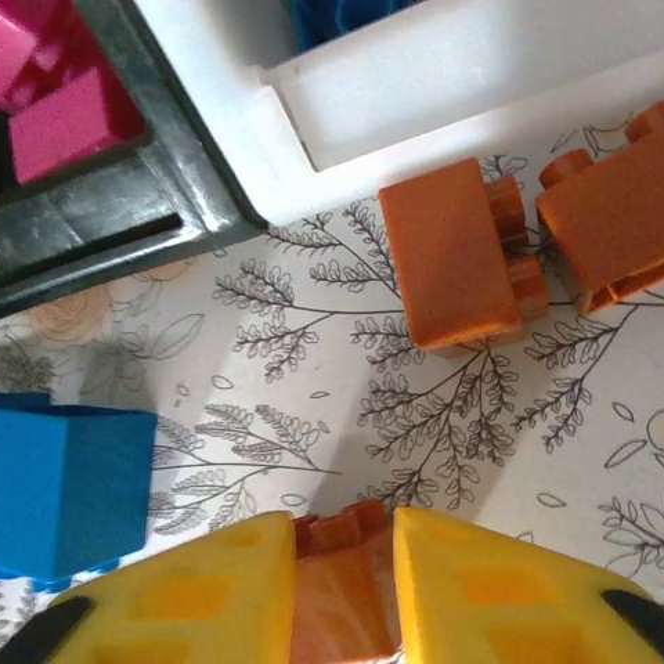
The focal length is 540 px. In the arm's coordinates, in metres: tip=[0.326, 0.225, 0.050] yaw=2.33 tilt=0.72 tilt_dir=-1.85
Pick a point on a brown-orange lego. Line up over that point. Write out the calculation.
Brown-orange lego: pixel (345, 621)
Spot straight below the gripper: (359, 530)
Error right in the image: about -0.003 m
Error up in the image: about -0.016 m
Image right, in the arm's axes = (cos(yaw), sin(yaw)) = (cos(2.33), sin(2.33)) = (-0.688, 0.725)
Image up, in the arm's axes = (-sin(yaw), cos(yaw)) = (-0.725, -0.688)
Move = error right * image right + error up * image up = -0.003 * (-0.688, 0.725) + (-0.016) * (-0.725, -0.688) = (0.014, 0.009) m
Target = tip + move = (0.326, 0.225) + (0.014, 0.009) = (0.340, 0.234) m
Distance to move = sqrt(0.014^2 + 0.009^2) = 0.017 m
Lined up to begin with (within 0.02 m)? 0.017 < 0.02, so yes
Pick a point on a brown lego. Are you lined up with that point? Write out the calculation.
Brown lego: pixel (453, 224)
Spot straight below the gripper: (359, 530)
Error right in the image: about 0.021 m
Error up in the image: about 0.054 m
Image right, in the arm's axes = (cos(yaw), sin(yaw)) = (cos(2.33), sin(2.33)) = (-0.688, 0.725)
Image up, in the arm's axes = (-sin(yaw), cos(yaw)) = (-0.725, -0.688)
Move = error right * image right + error up * image up = 0.021 * (-0.688, 0.725) + 0.054 * (-0.725, -0.688) = (-0.054, -0.022) m
Target = tip + move = (0.326, 0.225) + (-0.054, -0.022) = (0.272, 0.203) m
Distance to move = sqrt((-0.054)^2 + (-0.022)^2) = 0.058 m
Lined up (within 0.02 m)? 0.058 >= 0.02, so no
